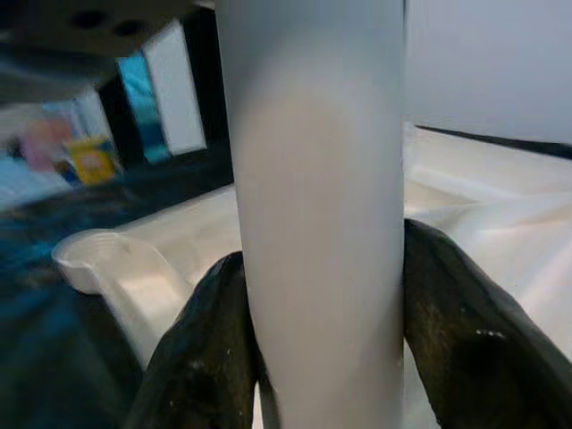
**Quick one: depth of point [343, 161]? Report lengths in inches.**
Roughly 2.5 inches from the viewpoint.

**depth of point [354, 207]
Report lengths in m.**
That's 0.065 meters.

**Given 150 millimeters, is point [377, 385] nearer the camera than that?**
Yes.

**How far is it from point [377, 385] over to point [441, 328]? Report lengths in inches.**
Roughly 0.9 inches.

